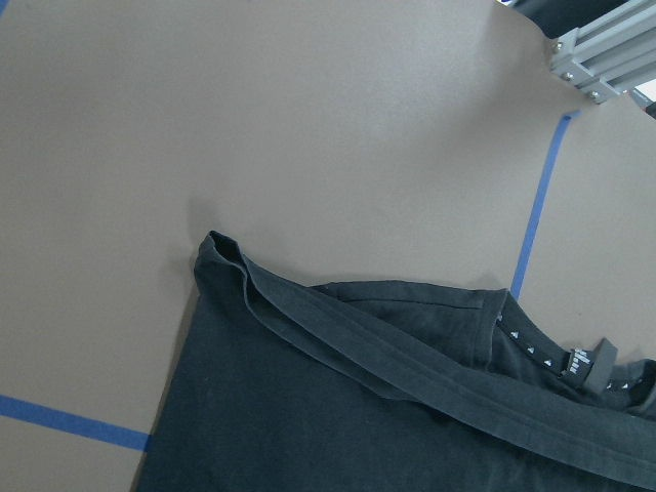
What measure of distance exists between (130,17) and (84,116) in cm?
6.9

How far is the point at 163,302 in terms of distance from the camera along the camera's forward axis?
0.939 ft

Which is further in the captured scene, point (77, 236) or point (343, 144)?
point (343, 144)

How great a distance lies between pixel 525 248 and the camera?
1.282 feet

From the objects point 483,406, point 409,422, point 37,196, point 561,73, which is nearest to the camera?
point 37,196

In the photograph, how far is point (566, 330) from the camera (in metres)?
0.401

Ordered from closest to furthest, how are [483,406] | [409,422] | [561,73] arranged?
[409,422] < [483,406] < [561,73]

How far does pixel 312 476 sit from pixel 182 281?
15.0 cm

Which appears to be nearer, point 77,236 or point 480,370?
point 77,236

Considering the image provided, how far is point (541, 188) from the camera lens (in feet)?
1.317

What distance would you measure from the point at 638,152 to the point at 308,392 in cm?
38.4

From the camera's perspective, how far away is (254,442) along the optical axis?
293 mm

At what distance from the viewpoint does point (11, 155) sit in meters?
0.262

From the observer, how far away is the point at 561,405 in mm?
388

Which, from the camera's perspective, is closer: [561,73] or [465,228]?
[465,228]

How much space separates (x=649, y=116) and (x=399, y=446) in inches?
15.50

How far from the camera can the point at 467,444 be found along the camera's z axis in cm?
35.3

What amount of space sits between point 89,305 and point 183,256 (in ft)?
0.193

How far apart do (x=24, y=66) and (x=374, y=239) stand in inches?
9.37

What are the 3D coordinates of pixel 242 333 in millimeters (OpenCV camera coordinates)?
(-54, 53, 297)

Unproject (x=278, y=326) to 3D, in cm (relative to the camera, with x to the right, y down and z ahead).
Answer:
(-3.2, 4.9, 30.3)

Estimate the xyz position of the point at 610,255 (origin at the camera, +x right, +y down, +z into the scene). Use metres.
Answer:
(0.252, 0.006, 0.426)

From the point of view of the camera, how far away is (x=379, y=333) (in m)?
0.329
